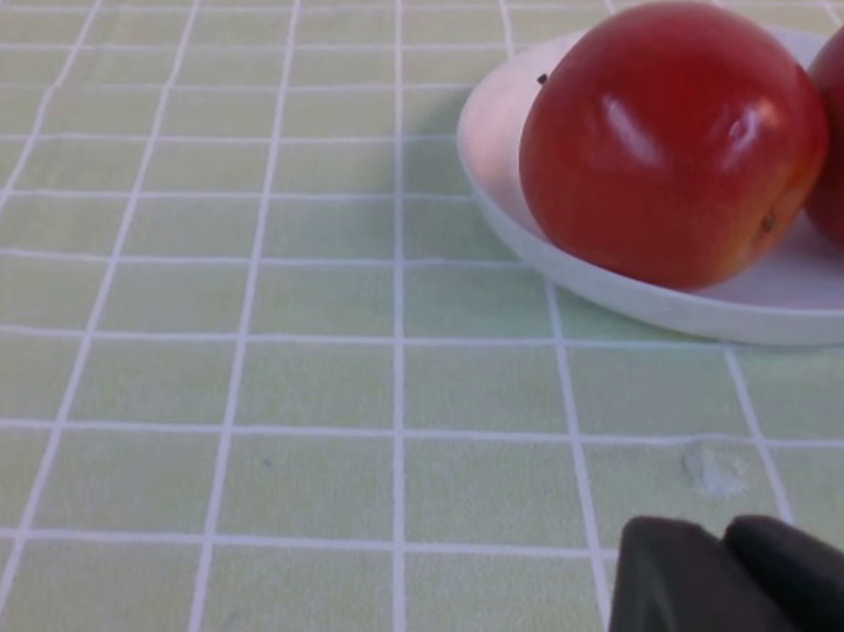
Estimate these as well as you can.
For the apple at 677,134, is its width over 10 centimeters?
No.
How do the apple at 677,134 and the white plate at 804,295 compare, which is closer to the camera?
The apple.
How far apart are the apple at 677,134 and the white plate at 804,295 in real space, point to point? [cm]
8.0 centimeters.
